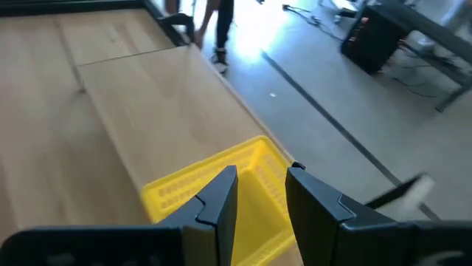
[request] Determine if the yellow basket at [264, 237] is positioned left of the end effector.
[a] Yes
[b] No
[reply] [b] No
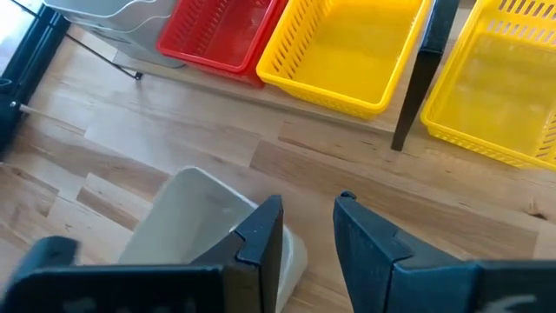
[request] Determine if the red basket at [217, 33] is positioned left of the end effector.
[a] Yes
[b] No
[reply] [a] Yes
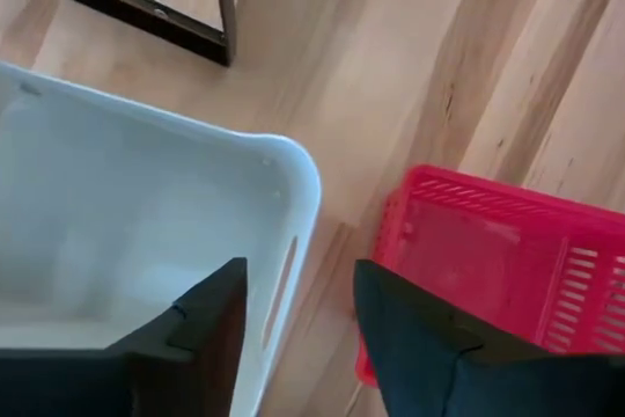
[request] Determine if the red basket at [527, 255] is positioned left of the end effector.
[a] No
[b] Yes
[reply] [a] No
